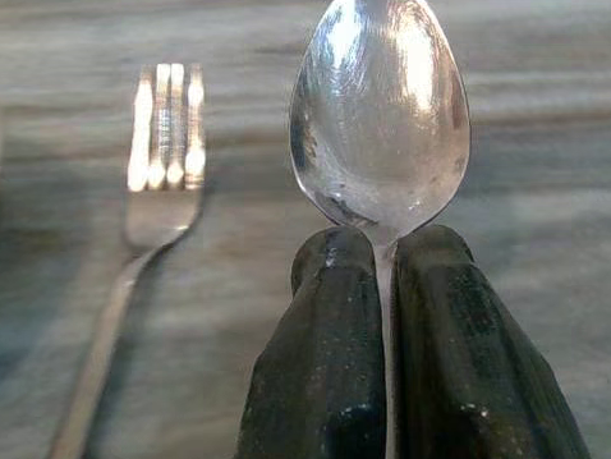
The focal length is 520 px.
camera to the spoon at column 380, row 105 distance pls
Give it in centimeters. 12.1 centimeters
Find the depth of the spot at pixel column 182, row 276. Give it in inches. 5.1 inches
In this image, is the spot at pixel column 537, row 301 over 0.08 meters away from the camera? Yes
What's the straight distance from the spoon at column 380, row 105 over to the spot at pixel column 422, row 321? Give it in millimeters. 67 millimeters
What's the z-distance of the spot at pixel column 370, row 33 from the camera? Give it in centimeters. 12.2 centimeters
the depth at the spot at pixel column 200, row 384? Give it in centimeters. 10.8 centimeters
